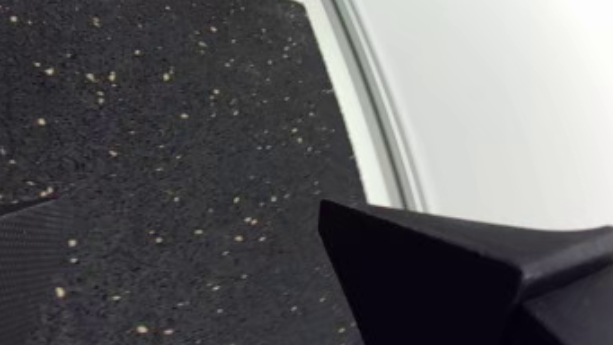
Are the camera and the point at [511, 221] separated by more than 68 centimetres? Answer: no
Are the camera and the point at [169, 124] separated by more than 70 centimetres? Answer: no
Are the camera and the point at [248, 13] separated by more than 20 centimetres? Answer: yes
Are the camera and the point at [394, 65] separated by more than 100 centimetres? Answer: no
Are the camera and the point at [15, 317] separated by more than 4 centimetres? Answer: yes
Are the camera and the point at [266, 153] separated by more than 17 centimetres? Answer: yes
